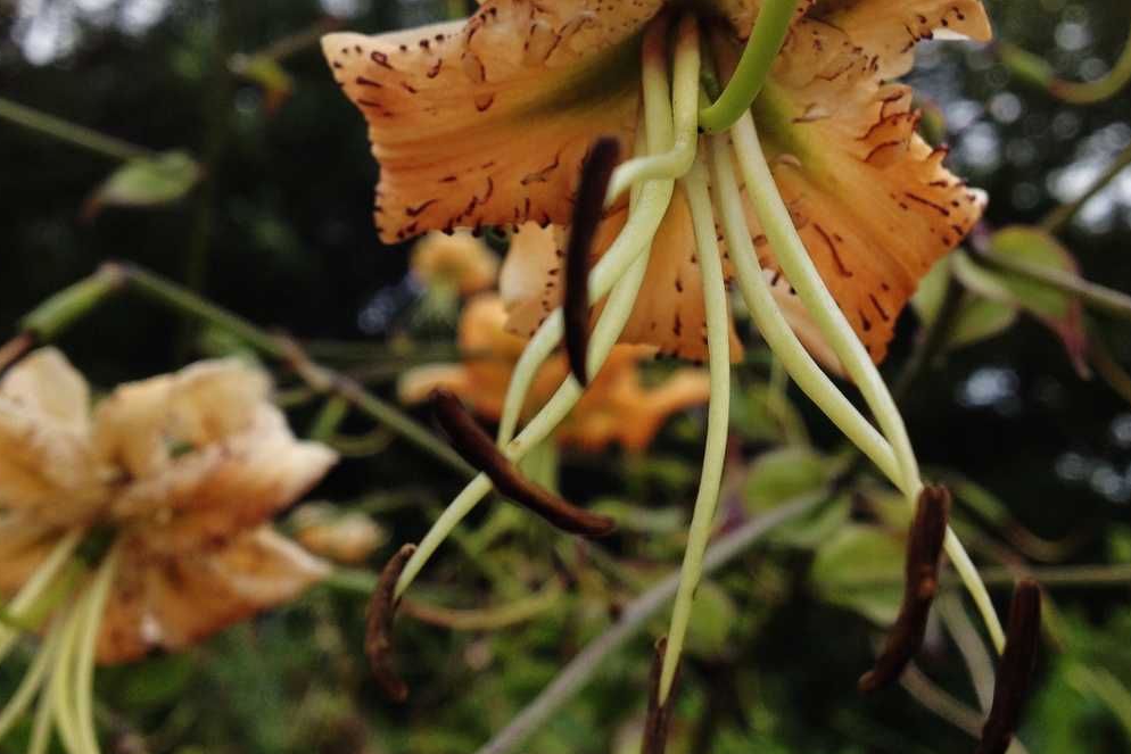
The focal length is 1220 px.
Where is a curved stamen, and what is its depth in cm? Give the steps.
Position in the image: (612, 319)
Edges: (395, 598), (666, 48)
Span in pixels = sqrt((666 - 395)**2 + (598 - 48)**2) = 613 px
Actual span ~ 6.2 cm
Depth = focal length * actual span / span in pixels = 1220 * 6.2 / 613 = 12.3 cm
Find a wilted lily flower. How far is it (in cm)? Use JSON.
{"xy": [684, 76], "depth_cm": 13.2}
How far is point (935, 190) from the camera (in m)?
0.133
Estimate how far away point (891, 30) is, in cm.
13.3
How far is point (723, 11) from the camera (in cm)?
13.8
